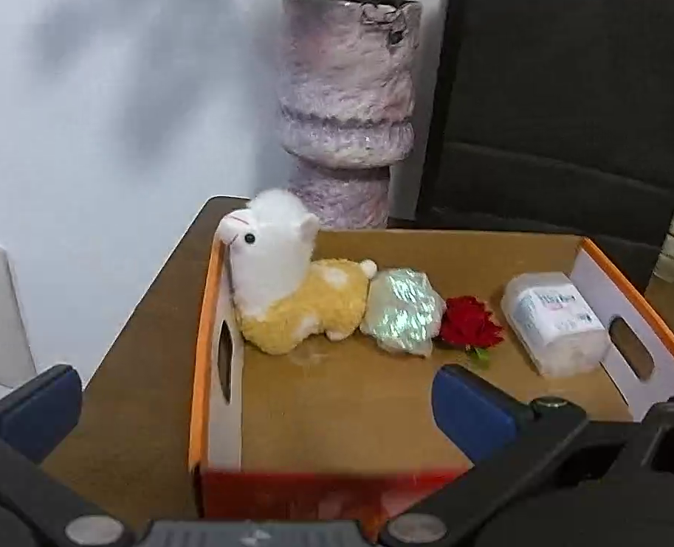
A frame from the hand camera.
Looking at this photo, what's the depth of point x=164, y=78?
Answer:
Somewhere near 58.1 cm.
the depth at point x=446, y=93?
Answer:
The camera is 46.3 cm from point x=446, y=93.
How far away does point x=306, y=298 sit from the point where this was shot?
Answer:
It's 38.7 cm away.
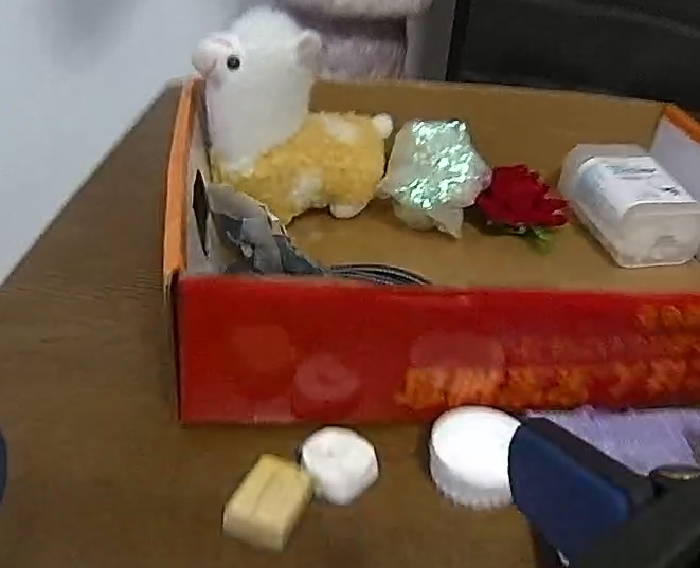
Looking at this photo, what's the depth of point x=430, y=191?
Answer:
Somewhere near 43.7 cm.
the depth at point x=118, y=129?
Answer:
The camera is 71.9 cm from point x=118, y=129.
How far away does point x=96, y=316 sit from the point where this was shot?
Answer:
It's 36.2 cm away.
